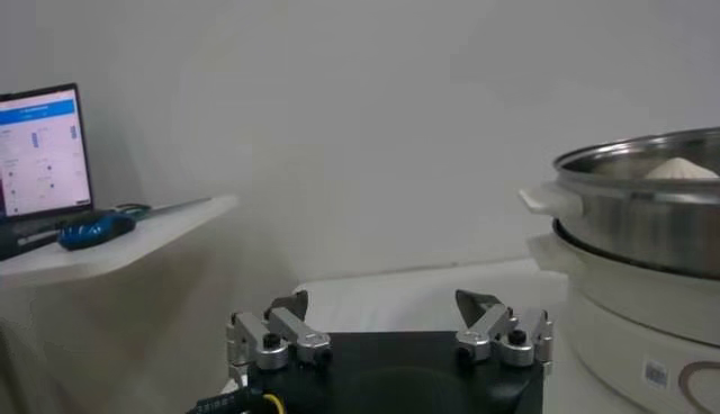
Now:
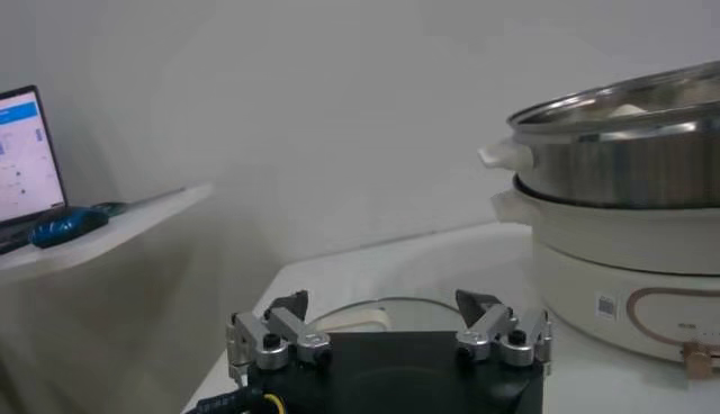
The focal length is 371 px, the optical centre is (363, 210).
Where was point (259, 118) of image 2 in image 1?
[290, 134]
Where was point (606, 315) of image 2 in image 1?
[654, 384]
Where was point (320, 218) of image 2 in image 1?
[340, 239]
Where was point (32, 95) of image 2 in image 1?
[72, 92]
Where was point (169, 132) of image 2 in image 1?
[199, 139]
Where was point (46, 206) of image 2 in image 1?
[72, 202]
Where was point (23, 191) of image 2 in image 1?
[51, 186]
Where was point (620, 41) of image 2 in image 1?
[665, 87]
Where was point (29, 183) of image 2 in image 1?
[59, 178]
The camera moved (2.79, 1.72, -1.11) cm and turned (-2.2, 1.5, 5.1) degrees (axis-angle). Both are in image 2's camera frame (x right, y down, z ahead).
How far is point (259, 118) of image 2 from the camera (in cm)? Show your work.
In image 1: (290, 134)
Lens distortion: small
Corrected for the turn = (290, 134) rotated by (2.2, -1.5, -5.1) degrees = (272, 126)
Parallax in x = 272 - 259 = 13 px
Pixels from centre = 272 - 363 = -91 px
Depth = (focal length × move right - pixels from centre × move ahead) / parallax = (371 × 2.79 - (-91) × (-1.11)) / 13 = (1035.09 - 101.01) / 13 = 934.08 / 13 = 71.9 cm
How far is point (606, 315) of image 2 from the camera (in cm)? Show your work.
In image 1: (654, 384)
Lens distortion: small
Corrected for the turn = (654, 384) rotated by (2.2, -1.5, -5.1) degrees = (647, 339)
Parallax in x = 647 - 606 = 41 px
Pixels from centre = 647 - 363 = 284 px
Depth = (focal length × move right - pixels from centre × move ahead) / parallax = (371 × 2.79 - 284 × (-1.11)) / 41 = (1035.09 - (-315.24)) / 41 = 1350.33 / 41 = 32.9 cm
